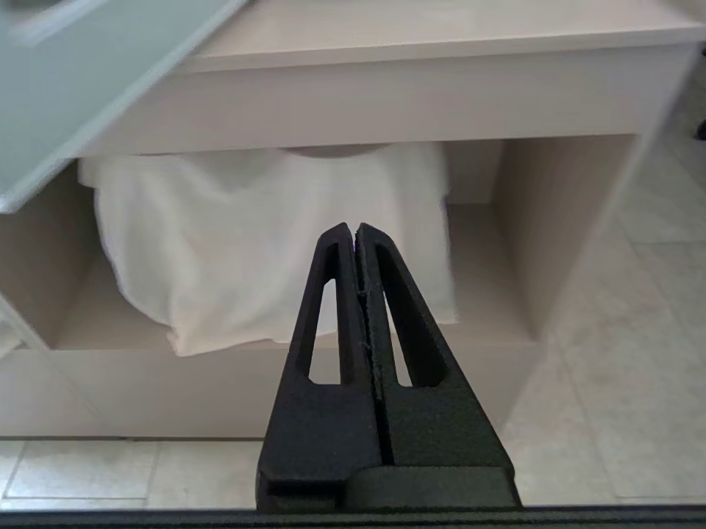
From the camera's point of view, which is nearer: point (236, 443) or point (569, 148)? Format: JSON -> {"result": "point (569, 148)"}
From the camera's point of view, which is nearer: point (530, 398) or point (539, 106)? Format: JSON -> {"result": "point (539, 106)"}
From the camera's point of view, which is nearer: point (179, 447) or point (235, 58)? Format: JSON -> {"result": "point (235, 58)"}
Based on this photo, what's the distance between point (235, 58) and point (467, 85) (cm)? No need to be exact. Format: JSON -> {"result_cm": 21}
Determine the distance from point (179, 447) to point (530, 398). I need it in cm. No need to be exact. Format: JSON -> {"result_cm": 82}
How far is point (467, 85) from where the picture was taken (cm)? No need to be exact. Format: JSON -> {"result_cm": 44}
